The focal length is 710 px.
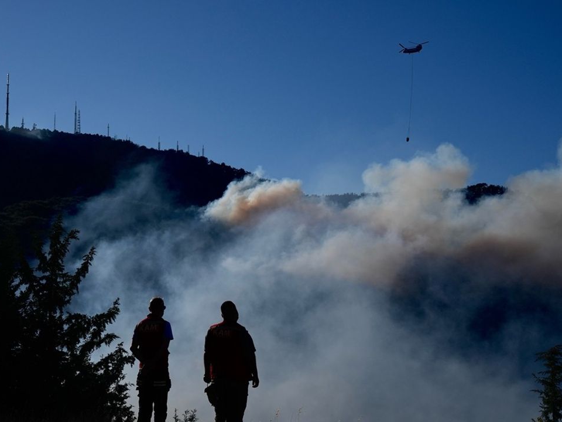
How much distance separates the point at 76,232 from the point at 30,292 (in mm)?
6568

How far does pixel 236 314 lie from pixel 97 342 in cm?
2157

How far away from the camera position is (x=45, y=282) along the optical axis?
93.1 feet

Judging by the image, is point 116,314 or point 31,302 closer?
point 31,302

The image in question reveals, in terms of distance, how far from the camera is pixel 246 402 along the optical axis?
11.2 m

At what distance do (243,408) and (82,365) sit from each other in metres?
15.6

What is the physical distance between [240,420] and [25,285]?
21.3m

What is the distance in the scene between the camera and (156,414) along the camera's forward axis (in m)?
11.5

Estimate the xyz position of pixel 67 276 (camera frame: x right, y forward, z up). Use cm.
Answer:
(-870, 2934, -268)

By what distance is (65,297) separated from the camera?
1116 inches

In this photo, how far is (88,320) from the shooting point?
30435 mm

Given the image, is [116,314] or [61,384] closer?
[61,384]

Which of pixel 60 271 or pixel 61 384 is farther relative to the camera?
pixel 60 271

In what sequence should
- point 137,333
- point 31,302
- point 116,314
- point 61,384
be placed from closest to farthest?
point 137,333 → point 61,384 → point 31,302 → point 116,314

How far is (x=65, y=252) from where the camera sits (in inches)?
1183

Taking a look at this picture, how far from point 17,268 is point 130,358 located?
6412 mm

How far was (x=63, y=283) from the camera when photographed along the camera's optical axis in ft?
95.5

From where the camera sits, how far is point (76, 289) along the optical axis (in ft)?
94.9

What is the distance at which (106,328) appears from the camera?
31.9m

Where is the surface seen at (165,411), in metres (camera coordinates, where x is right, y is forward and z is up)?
(-1.85, 11.50, -3.20)

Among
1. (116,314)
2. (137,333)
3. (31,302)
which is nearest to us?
(137,333)

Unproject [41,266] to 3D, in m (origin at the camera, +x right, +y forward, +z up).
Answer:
(-9.56, 28.85, -2.21)

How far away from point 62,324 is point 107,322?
497 cm
